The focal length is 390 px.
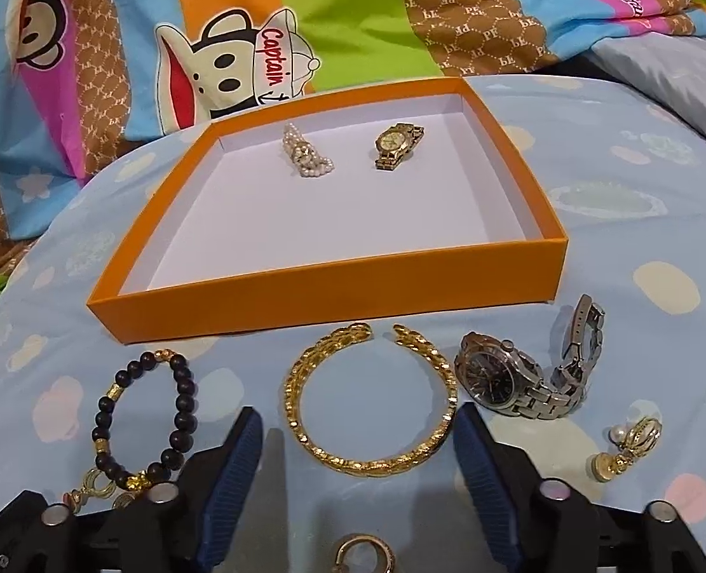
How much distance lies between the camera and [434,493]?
4.15 inches

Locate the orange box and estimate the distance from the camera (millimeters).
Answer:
(330, 288), 144 millimeters

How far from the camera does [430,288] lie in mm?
142

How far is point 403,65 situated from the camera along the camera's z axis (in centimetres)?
41.6

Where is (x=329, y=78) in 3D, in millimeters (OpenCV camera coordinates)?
(-29, -251, 427)

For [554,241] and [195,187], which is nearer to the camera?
[554,241]

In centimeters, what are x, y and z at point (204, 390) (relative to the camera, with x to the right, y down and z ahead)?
(-6.1, 4.2, 15.0)

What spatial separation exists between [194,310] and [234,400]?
42mm

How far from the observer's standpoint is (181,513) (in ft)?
0.218

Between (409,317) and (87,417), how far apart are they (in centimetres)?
16.0

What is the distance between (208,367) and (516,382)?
122 mm

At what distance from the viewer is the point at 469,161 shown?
228mm

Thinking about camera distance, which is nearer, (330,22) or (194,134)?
(194,134)

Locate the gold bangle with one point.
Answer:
[369, 399]

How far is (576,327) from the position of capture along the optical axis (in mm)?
124

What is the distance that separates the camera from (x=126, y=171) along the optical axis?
1.216ft

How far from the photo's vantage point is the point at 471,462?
0.095 meters

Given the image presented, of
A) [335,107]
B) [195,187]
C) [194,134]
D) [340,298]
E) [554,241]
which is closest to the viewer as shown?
[554,241]
